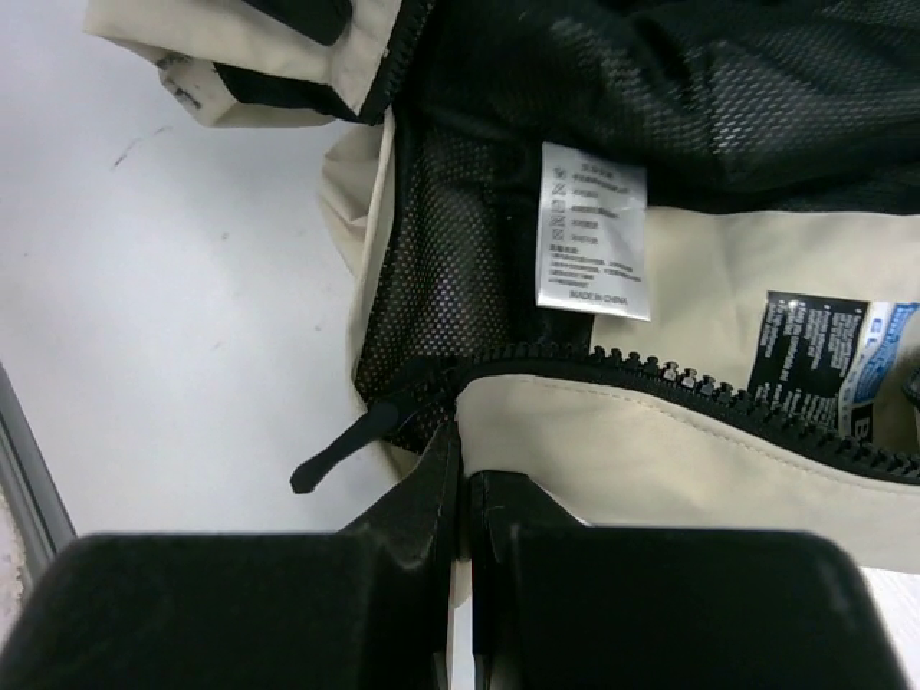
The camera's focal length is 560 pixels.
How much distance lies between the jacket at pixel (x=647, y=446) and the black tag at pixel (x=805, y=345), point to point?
About 0.113 m.
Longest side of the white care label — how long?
About 0.053 m.
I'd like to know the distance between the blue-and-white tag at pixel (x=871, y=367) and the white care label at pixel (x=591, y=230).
About 0.109 m.
